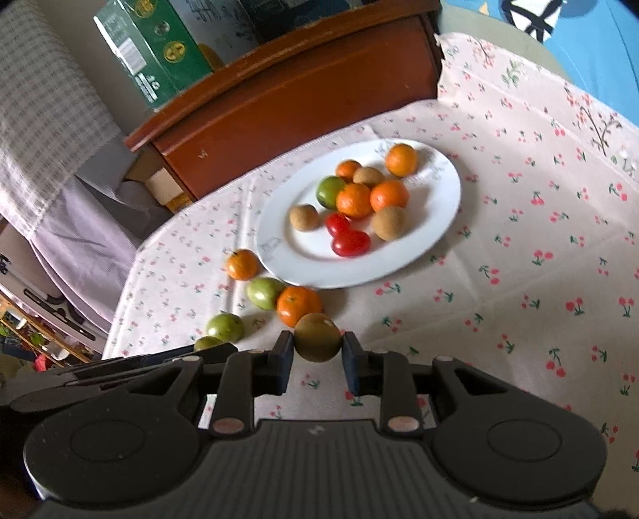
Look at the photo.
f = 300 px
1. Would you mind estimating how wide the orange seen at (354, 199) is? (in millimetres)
30 mm
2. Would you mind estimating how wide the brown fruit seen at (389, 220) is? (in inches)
1.0 in
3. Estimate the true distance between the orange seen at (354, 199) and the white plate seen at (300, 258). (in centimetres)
6.9 cm
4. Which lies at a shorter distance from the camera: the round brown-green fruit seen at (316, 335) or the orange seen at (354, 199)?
the round brown-green fruit
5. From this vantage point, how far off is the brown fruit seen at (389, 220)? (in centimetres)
21.8 cm
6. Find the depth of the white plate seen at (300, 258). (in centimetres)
25.8 cm
